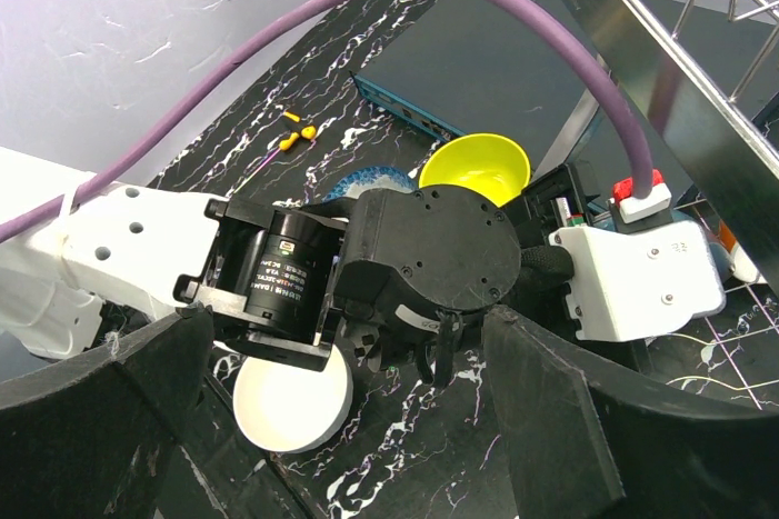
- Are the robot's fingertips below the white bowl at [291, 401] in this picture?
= no
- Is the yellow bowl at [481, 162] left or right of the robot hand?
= right
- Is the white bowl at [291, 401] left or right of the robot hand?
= left
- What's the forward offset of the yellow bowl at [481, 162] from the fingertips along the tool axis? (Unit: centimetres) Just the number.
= 33.5
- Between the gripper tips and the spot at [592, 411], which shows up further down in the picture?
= the spot at [592, 411]
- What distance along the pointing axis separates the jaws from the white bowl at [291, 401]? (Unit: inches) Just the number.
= 4.5
